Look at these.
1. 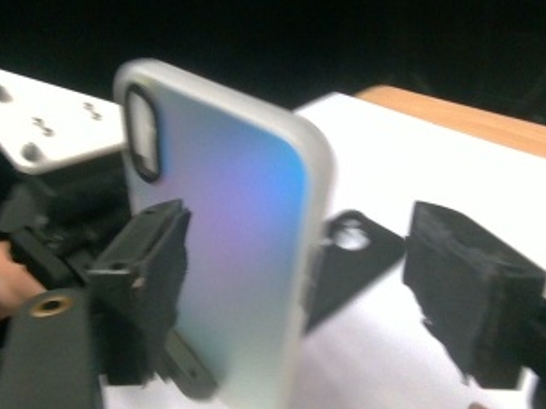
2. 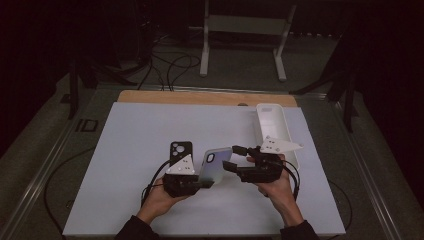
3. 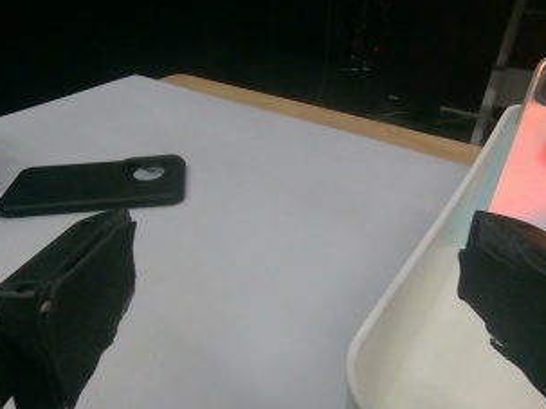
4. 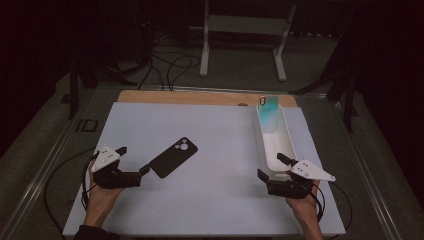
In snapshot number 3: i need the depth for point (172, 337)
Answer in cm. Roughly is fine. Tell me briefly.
23 centimeters or so.
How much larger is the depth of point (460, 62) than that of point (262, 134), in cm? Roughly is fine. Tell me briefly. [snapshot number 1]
by 135 centimeters
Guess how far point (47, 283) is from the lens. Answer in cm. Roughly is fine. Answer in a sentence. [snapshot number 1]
Its depth is about 17 centimeters.
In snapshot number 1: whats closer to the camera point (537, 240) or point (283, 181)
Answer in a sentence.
That would be point (283, 181).
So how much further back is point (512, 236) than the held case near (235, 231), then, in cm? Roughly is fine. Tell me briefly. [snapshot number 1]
22 centimeters behind.
